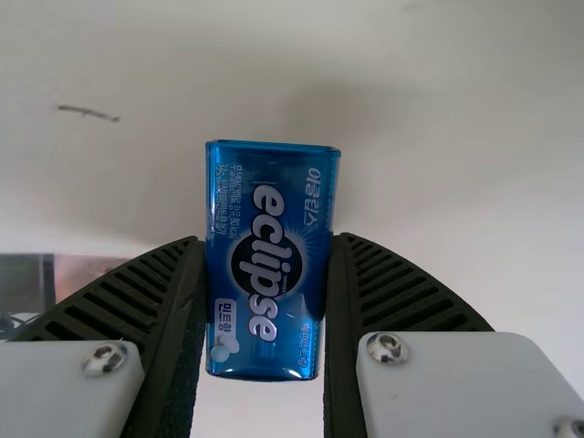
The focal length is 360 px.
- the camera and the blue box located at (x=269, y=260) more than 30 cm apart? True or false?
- false
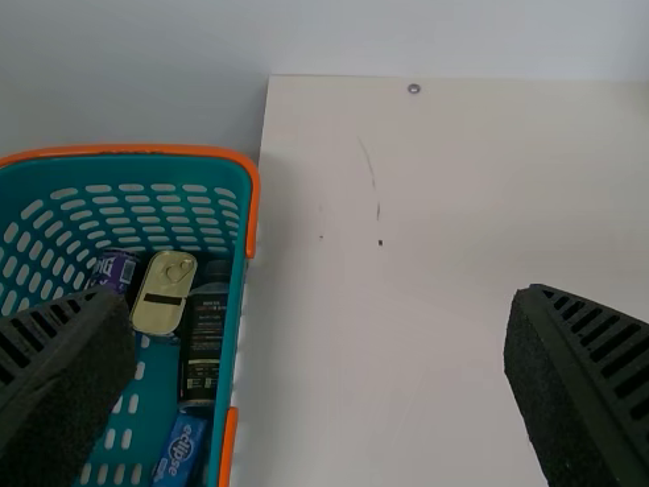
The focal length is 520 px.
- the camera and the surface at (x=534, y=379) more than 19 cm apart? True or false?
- false
